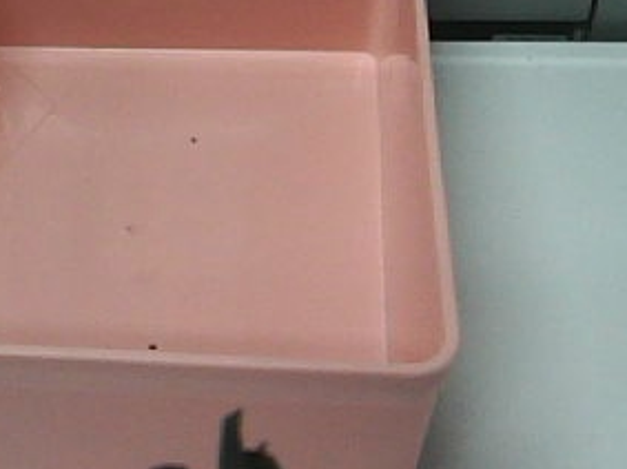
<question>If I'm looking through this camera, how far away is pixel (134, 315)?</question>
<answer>43.4 cm</answer>
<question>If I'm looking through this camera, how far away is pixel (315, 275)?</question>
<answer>45.5 cm</answer>
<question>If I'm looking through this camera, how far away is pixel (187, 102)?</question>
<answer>54.2 cm</answer>
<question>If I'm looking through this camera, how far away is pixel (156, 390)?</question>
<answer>29.5 cm</answer>
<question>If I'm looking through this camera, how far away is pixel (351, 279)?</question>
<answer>45.4 cm</answer>
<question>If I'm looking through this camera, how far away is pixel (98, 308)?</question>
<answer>43.6 cm</answer>
